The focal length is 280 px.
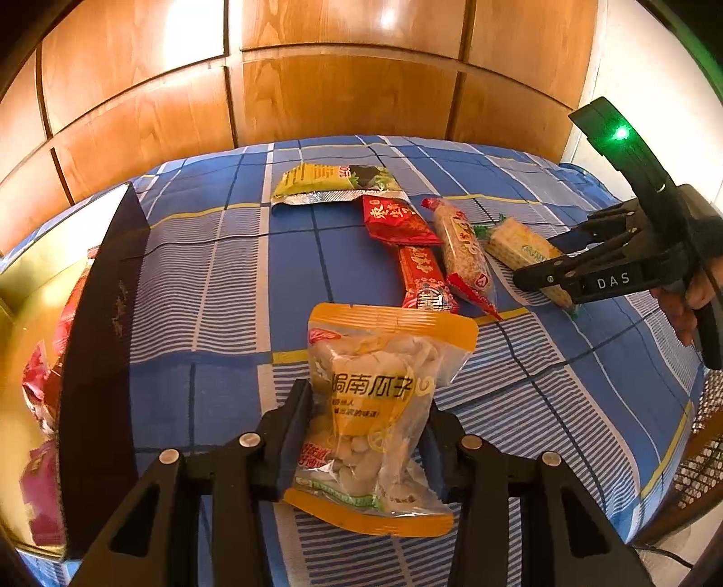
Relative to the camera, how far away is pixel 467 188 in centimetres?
27.7

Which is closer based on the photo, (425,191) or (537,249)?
(537,249)

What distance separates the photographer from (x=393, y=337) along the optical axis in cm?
10.1

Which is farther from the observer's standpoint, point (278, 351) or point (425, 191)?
point (425, 191)

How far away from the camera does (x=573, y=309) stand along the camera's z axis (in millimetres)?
166

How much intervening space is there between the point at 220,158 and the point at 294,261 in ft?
0.834

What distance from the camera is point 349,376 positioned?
0.094 metres

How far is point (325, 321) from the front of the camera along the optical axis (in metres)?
0.120

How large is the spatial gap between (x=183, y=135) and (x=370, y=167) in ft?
1.118

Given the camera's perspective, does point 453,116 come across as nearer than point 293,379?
No

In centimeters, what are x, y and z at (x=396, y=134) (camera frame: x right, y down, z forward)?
(6.7, -31.9, 41.3)

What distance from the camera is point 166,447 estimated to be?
0.094 metres

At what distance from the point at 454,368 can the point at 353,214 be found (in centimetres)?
16.7

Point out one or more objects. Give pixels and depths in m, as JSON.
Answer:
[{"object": "cracker pack", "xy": [515, 246], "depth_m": 0.185}]

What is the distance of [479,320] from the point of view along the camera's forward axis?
156mm

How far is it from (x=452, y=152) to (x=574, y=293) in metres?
0.334

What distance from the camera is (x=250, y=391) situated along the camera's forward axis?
11.9 centimetres

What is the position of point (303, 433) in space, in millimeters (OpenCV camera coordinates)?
(-20, 42, 91)
